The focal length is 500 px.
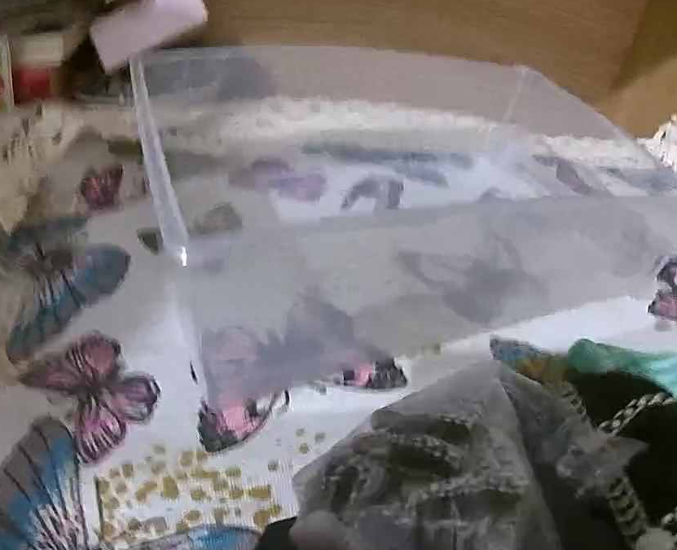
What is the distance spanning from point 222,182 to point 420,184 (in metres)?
0.119

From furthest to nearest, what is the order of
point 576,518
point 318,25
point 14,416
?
point 318,25 > point 14,416 > point 576,518

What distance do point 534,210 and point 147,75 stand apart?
0.610 ft

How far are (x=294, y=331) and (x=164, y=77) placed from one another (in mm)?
156

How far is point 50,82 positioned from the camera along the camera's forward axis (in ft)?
0.786

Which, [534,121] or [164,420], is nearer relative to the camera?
[164,420]

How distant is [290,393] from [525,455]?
0.096 metres

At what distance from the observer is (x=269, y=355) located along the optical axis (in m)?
0.157

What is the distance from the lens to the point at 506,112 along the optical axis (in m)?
0.335

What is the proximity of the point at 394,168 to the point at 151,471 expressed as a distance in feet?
0.770

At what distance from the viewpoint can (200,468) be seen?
5.59 inches

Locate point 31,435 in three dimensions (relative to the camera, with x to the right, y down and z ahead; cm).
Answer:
(-10.4, 4.6, 13.7)

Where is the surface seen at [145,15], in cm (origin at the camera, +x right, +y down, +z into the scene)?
(-12.5, -16.1, 26.5)

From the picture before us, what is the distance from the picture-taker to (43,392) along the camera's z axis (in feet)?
0.497

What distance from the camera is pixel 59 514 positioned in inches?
4.70

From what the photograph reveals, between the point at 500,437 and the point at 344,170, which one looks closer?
the point at 500,437

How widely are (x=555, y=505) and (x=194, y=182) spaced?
243 mm

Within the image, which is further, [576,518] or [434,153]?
[434,153]

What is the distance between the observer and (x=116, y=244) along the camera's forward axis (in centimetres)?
22.0

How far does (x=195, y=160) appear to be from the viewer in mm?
288

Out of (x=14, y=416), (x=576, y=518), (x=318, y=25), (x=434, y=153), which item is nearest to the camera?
(x=576, y=518)

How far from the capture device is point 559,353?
206mm

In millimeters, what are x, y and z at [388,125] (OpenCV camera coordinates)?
(31, -103, 331)
